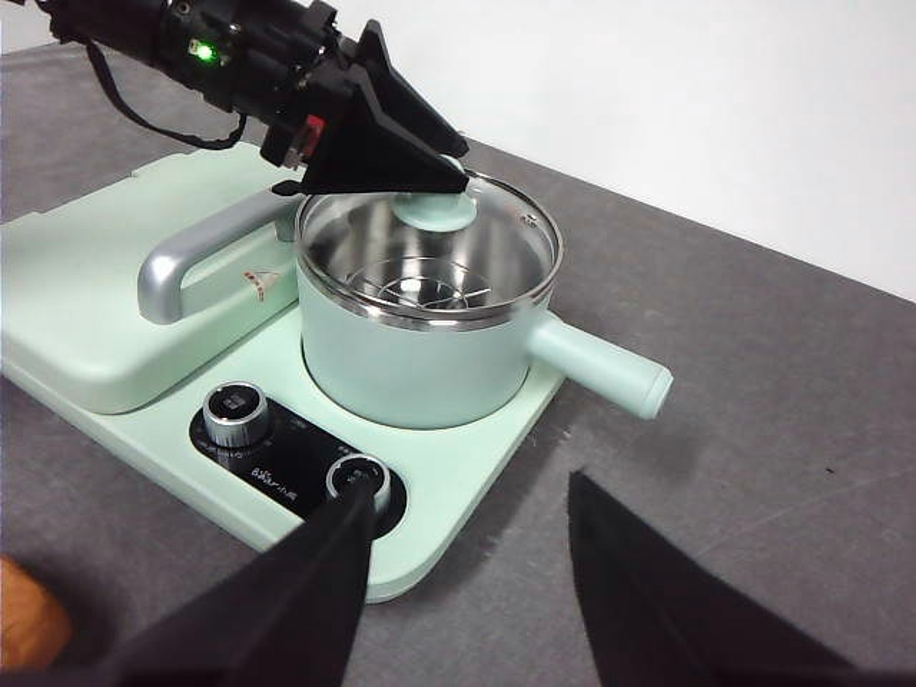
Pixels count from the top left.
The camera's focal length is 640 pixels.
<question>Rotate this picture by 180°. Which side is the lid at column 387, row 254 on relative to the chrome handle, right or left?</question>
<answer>Left.</answer>
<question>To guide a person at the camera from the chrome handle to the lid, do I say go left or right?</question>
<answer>Right.</answer>
